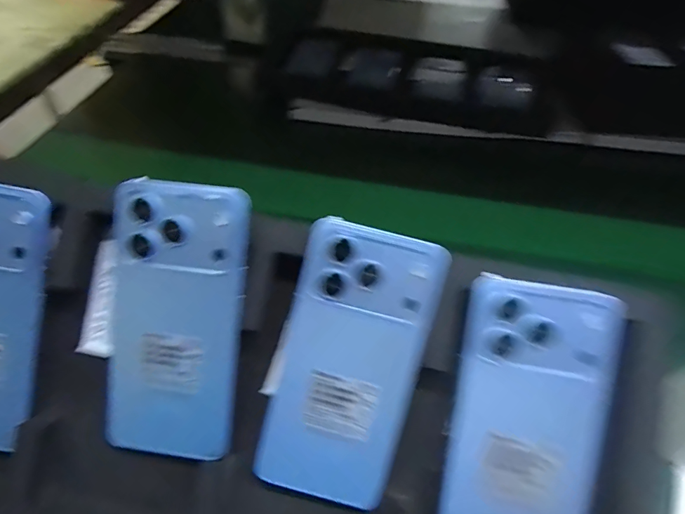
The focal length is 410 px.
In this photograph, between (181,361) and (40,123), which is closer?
(181,361)

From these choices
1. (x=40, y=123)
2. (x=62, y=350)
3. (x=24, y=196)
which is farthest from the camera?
(x=40, y=123)

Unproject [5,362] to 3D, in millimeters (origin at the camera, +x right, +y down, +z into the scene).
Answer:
(-206, 65, 230)

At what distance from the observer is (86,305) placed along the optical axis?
248mm

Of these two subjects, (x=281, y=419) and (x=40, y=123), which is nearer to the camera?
(x=281, y=419)

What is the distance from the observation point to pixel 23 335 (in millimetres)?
231

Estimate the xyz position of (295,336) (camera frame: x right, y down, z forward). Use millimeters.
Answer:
(-28, 47, 240)

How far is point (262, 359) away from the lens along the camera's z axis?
0.862 ft

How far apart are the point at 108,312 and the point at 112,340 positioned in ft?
0.060

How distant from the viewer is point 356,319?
0.241 metres

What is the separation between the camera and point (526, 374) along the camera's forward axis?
0.244m

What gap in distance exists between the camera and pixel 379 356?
0.798ft

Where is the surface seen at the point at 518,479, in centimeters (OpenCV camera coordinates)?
(9.8, 12.6, 24.3)

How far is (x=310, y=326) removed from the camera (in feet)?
0.786

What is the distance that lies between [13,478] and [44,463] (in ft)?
0.062

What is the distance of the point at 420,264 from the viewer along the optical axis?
0.239 metres

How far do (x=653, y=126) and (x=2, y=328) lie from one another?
0.961m

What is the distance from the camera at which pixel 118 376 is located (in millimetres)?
240

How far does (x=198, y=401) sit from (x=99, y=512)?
0.097 m

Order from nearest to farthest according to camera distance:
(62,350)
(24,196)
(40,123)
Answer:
(24,196) → (62,350) → (40,123)

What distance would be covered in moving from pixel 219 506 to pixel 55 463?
0.105 m

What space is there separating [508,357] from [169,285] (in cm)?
20.0
